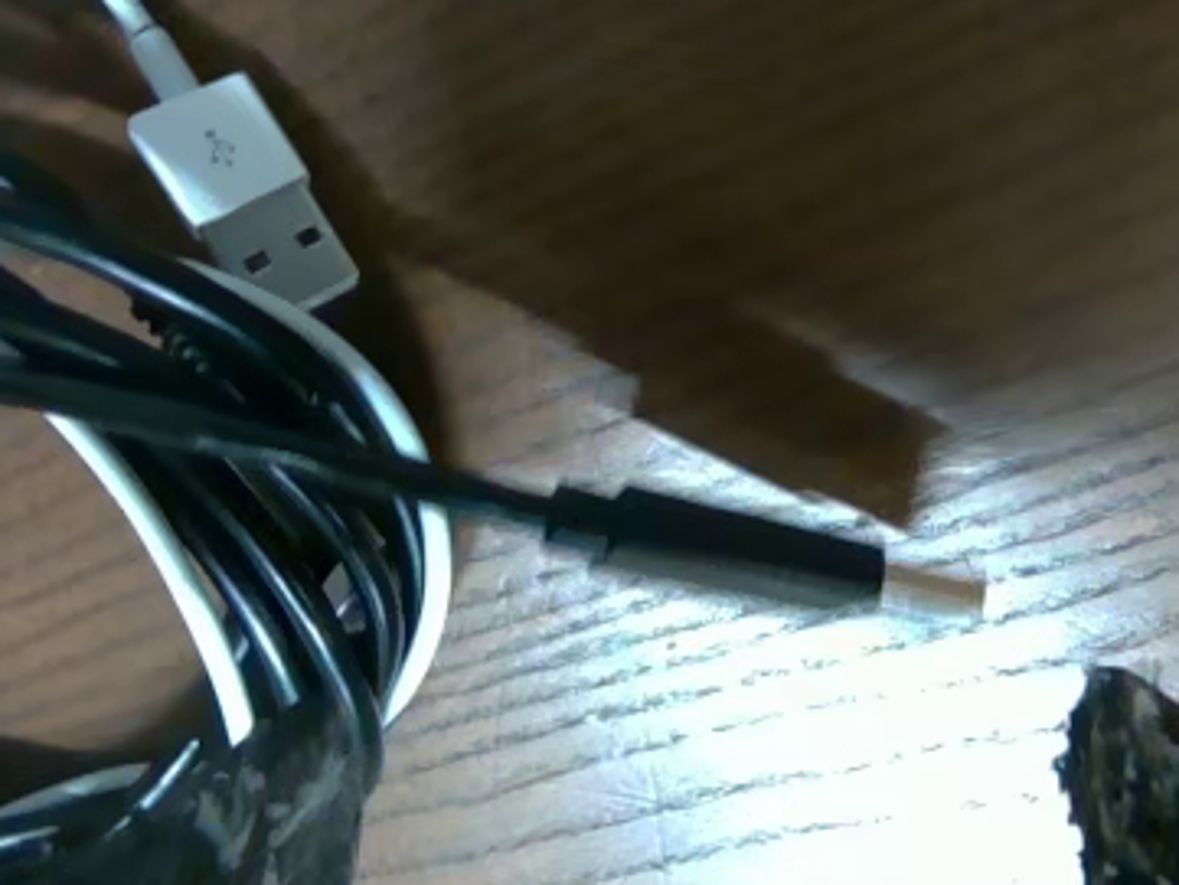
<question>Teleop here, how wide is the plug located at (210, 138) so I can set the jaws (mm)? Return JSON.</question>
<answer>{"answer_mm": 14}</answer>
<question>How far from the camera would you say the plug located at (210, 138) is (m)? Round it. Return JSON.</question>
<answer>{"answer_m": 0.11}</answer>
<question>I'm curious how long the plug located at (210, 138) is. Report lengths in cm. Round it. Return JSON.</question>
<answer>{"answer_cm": 3}</answer>
